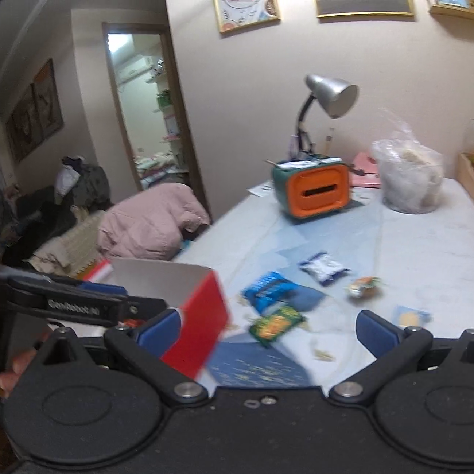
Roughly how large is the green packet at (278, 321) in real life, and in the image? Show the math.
Actual size ≈ 7.9 cm
Edges: (256, 338), (295, 309)
Size in pixels = √((295 - 256)² + (338 - 309)²) = 49 px
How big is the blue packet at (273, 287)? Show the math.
Actual size ≈ 7.8 cm
Edges: (251, 304), (286, 279)
Size in pixels = √((286 - 251)² + (304 - 279)²) = 43 px
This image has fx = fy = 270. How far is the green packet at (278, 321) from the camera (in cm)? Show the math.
Depth = focal length · actual size / size in pixels = 270 · 7.9 / 49 = 43.5 cm
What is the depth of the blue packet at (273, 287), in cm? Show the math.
Depth = focal length · actual size / size in pixels = 270 · 7.8 / 43 = 49.0 cm
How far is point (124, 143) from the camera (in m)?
1.914
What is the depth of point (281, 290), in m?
0.471
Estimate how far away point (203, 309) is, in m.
0.376
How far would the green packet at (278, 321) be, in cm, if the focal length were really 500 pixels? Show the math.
Depth = focal length · actual size / size in pixels = 500 · 7.9 / 49 = 80.6 cm
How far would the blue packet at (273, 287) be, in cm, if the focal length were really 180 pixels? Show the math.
Depth = focal length · actual size / size in pixels = 180 · 7.8 / 43 = 32.7 cm
